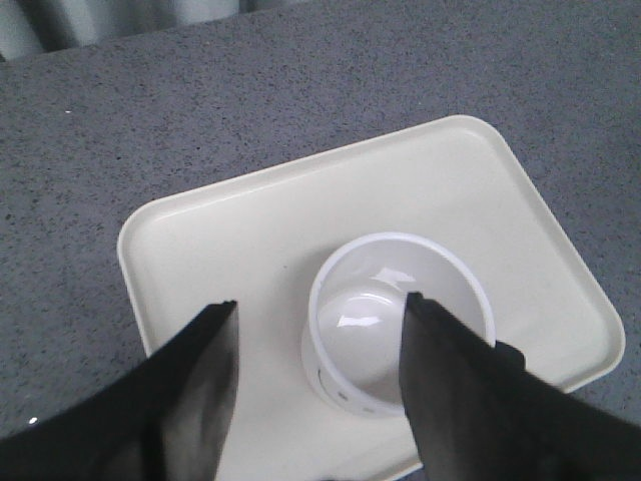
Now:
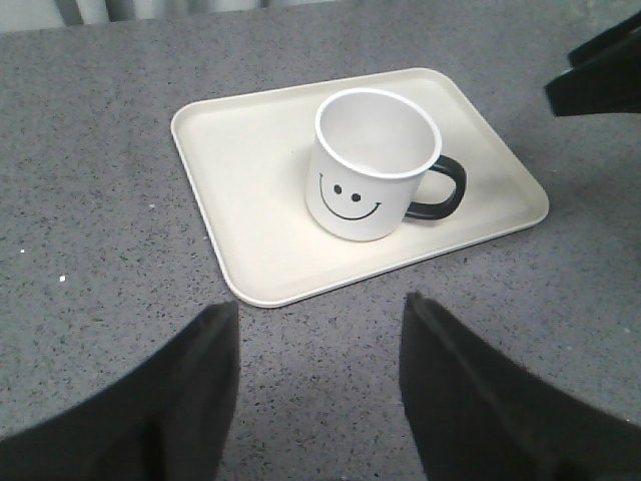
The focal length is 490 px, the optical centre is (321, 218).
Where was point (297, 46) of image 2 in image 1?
[293, 79]
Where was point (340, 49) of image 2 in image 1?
[350, 80]
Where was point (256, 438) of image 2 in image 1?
out of view
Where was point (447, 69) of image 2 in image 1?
[493, 103]
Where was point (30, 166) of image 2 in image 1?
out of view
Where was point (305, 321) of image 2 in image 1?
out of view
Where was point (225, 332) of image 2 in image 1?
on the gripper
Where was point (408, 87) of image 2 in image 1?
[440, 142]
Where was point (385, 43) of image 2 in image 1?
[410, 64]
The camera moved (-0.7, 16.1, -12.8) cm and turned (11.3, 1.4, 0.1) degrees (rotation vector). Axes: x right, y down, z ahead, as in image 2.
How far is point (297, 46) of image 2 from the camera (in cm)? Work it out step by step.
Match in image 1: (293, 79)
Lens distortion: small
With the camera's turn undone = (293, 79) rotated by (-11.3, -1.4, -0.1) degrees = (282, 179)
Parallax in y = 179 - 46 = 133 px
Pixels from centre = 179 - 218 = -39 px
Depth = (focal length · move down - pixels from centre · move ahead) / parallax = (490 · 16.1 - (-39) · (-12.8)) / 133 = (7889 - 499.2) / 133 = 7389.8 / 133 = 55.6 cm
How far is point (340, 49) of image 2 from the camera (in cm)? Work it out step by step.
Match in image 1: (350, 80)
Lens distortion: small
With the camera's turn undone = (350, 80) rotated by (-11.3, -1.4, -0.1) degrees = (337, 180)
Parallax in y = 180 - 49 = 131 px
Pixels from centre = 180 - 218 = -38 px
Depth = (focal length · move down - pixels from centre · move ahead) / parallax = (490 · 16.1 - (-38) · (-12.8)) / 131 = (7889 - 486.4) / 131 = 7402.6 / 131 = 56.5 cm
